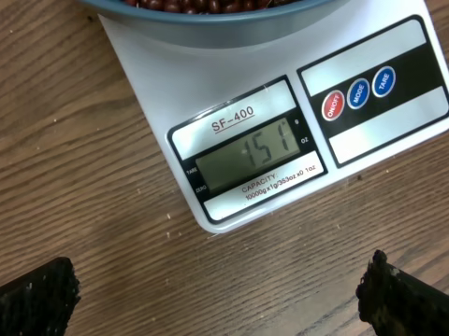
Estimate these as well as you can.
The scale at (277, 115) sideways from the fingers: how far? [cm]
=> 2.7 cm right to line up with the scale.
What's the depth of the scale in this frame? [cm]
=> Its depth is about 15.6 cm.
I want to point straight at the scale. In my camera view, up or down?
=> Head up to aim at the scale.
